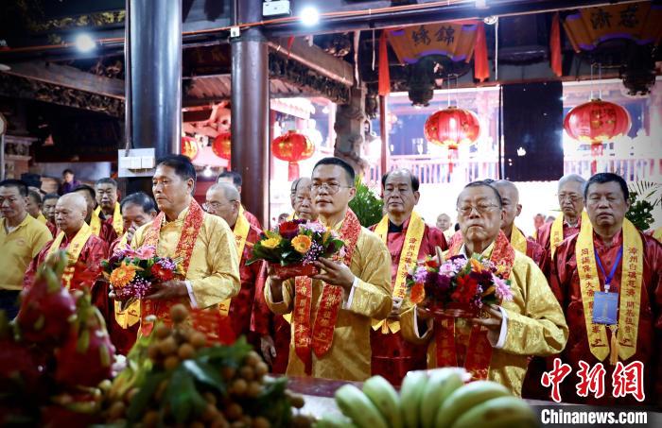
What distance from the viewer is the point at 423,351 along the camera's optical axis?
3904 millimetres

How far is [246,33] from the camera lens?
21.2 ft

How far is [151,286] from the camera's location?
312 centimetres

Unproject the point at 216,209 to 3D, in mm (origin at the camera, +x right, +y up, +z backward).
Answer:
(-932, 38, -5098)

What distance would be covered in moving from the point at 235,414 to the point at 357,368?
1953mm

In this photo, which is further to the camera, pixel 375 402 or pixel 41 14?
pixel 41 14

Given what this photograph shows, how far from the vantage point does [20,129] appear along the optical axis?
1095 centimetres

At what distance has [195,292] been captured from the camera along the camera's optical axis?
10.5 ft

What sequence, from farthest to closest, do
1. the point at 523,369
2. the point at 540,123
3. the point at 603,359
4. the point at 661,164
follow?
the point at 661,164 > the point at 540,123 > the point at 603,359 > the point at 523,369

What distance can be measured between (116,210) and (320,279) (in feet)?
14.1

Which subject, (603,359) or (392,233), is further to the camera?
(392,233)

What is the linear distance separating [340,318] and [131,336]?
2.27 m

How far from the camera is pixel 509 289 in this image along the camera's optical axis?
2521mm

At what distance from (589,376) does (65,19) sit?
6.45 meters

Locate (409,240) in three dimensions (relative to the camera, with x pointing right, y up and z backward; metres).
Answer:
(0.58, -0.19, -4.58)

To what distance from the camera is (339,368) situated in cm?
308

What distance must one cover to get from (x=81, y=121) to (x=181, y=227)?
10.0 m

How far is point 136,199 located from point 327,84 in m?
5.47

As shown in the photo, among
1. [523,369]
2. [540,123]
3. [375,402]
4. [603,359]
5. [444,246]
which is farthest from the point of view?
[540,123]

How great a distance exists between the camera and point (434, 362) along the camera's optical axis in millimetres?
2879

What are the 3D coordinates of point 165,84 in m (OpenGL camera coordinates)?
(-1.33, 1.04, -5.05)

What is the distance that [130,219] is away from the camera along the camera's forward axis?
5.04 meters

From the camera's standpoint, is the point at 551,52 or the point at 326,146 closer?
the point at 551,52
